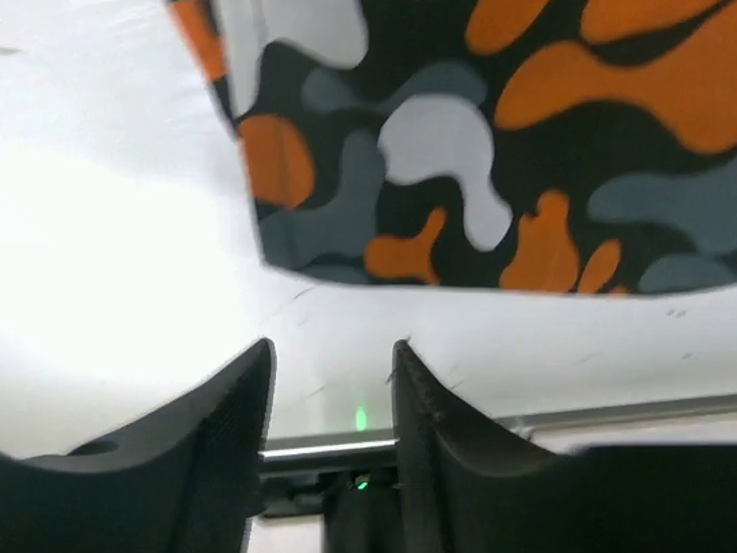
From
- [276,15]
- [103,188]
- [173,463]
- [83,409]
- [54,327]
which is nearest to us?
[173,463]

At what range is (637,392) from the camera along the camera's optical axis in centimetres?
29.0

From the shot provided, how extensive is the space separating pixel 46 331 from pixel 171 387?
0.220 feet

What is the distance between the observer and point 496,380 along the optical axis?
278 millimetres

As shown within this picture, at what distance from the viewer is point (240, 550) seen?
0.10 m

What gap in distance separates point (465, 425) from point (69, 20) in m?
0.14

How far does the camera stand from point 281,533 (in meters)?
0.43

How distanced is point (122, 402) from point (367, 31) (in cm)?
23.9

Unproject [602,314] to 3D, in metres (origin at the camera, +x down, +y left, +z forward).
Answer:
(0.017, -0.104, 0.239)

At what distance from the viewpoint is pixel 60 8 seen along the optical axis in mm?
136

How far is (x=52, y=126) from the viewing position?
0.528 feet

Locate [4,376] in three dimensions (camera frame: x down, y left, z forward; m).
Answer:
(0.052, 0.188, 0.265)

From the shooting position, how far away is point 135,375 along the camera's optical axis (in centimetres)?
26.6

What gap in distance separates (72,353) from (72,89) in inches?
5.75

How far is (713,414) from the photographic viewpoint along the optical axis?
0.976ft

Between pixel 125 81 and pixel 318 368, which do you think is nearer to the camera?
pixel 125 81

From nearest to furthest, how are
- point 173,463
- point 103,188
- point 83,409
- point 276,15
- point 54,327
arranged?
point 173,463 < point 276,15 < point 103,188 < point 54,327 < point 83,409

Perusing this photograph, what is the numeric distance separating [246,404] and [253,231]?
0.335 ft

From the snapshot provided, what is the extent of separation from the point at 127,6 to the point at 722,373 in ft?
1.01

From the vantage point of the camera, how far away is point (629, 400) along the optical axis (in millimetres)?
298

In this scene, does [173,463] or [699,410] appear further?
[699,410]

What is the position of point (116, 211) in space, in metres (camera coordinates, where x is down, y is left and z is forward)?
(-0.023, 0.090, 0.187)

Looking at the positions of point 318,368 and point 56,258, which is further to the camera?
point 318,368
